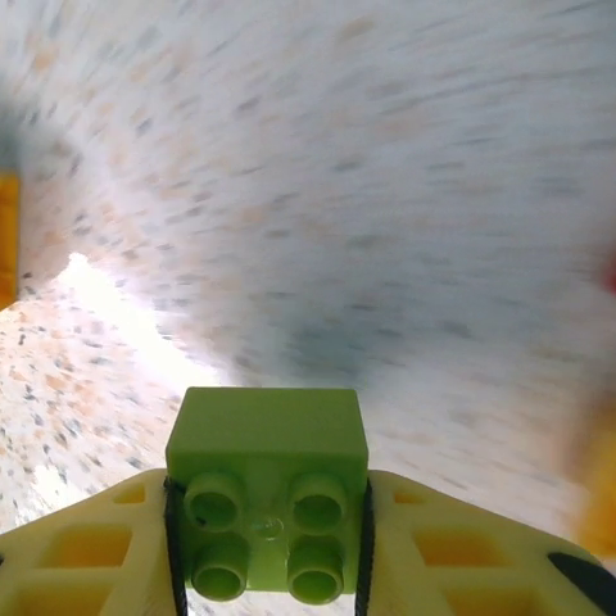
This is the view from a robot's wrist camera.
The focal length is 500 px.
1. What's the grasp width for the square light green lego? Answer in m. Number only.
0.031
2. camera to the square light green lego distance pls
Answer in m. Number only.
0.080
